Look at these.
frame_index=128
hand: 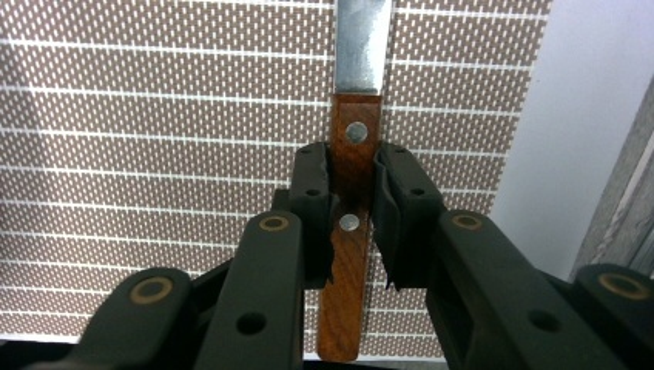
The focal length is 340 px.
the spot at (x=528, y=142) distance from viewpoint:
96 millimetres
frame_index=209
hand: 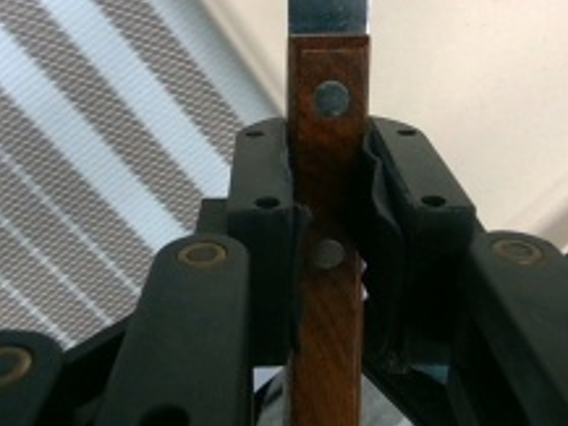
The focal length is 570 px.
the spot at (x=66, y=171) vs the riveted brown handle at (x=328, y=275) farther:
the spot at (x=66, y=171)
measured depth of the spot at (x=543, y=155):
188 millimetres
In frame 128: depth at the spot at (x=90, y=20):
87 millimetres
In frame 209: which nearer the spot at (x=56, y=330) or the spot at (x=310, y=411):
the spot at (x=310, y=411)
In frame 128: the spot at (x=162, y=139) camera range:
99 millimetres
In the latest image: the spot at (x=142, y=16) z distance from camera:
153 millimetres
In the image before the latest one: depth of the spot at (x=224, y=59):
90 millimetres
